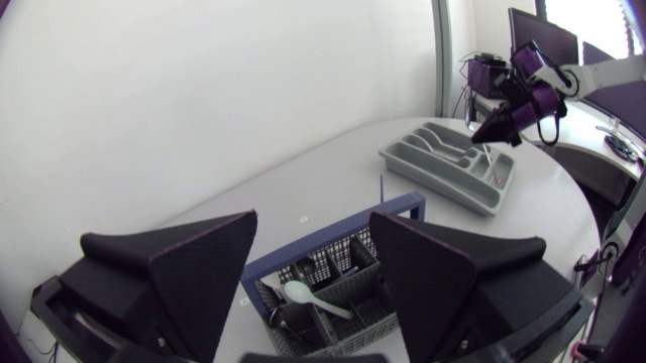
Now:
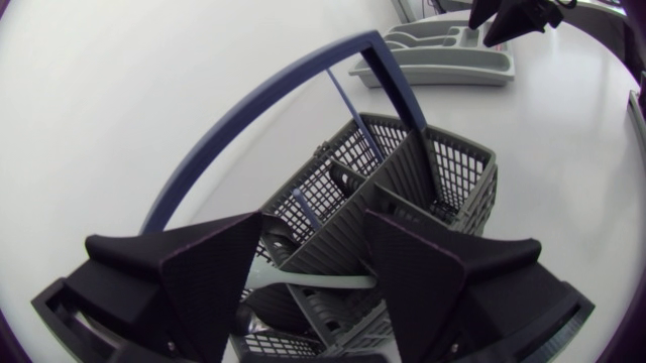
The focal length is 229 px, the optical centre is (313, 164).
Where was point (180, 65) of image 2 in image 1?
[246, 73]
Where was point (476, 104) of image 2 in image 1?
[459, 223]
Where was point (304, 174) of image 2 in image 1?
[336, 238]
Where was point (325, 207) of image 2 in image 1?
[336, 260]
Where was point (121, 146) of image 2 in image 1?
[164, 118]
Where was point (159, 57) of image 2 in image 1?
[232, 57]
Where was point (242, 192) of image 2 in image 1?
[256, 208]
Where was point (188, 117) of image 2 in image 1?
[233, 122]
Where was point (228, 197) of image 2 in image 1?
[241, 205]
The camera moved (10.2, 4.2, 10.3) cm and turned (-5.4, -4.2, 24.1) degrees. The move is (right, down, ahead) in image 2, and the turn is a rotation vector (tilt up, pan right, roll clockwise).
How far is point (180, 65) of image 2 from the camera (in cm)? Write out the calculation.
In image 1: (246, 73)
Lens distortion: too large to triangulate
Estimated depth ≈ 49.2 cm
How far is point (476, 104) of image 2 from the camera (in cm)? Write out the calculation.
In image 1: (459, 223)
Lens distortion: too large to triangulate
Estimated depth ≈ 29.2 cm
